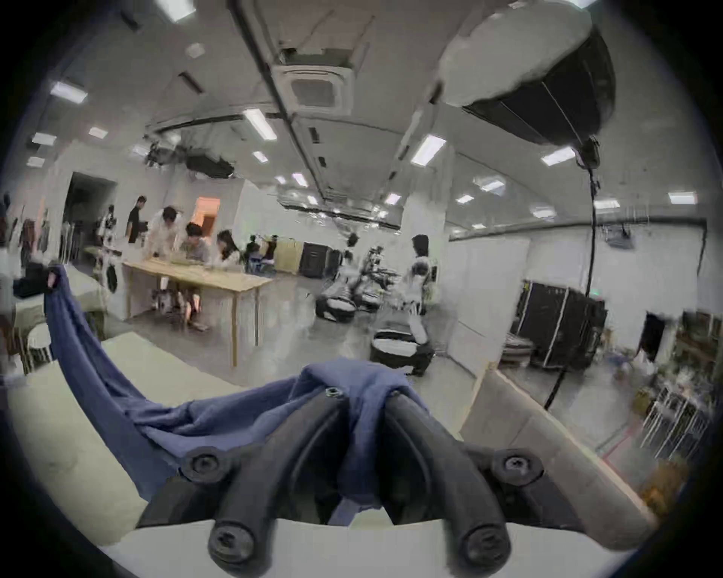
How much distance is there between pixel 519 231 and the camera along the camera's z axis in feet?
21.378

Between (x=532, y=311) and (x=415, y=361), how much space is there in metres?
2.737

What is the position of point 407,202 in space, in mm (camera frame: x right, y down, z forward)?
(1268, -2393, 5506)

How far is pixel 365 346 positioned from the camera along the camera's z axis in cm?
290.1

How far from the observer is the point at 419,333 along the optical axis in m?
2.309

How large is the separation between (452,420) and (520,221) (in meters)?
8.379

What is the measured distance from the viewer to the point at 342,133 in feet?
17.859

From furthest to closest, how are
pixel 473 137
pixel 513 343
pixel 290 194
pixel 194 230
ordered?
1. pixel 290 194
2. pixel 473 137
3. pixel 513 343
4. pixel 194 230

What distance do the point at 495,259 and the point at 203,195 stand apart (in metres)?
8.237

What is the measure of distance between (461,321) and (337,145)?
6.693m

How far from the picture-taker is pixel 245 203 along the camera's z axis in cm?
602.8

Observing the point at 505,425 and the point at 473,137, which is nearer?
the point at 505,425

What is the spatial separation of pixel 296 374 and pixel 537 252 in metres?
7.696

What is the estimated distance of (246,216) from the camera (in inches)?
246.79

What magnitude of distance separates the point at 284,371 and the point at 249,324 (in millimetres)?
1260

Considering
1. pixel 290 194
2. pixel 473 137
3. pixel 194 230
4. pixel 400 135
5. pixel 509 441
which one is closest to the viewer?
pixel 509 441

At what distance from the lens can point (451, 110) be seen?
3.456 metres

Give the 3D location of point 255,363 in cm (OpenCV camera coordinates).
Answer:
(-105.6, 73.8, 186.7)

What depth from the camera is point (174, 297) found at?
203.9 cm

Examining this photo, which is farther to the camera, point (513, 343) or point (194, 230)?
point (513, 343)

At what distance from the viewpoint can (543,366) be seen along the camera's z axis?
2536 millimetres

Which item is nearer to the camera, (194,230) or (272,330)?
(194,230)

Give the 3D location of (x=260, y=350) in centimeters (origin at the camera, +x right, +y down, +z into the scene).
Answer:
(-113.0, 68.0, 215.2)
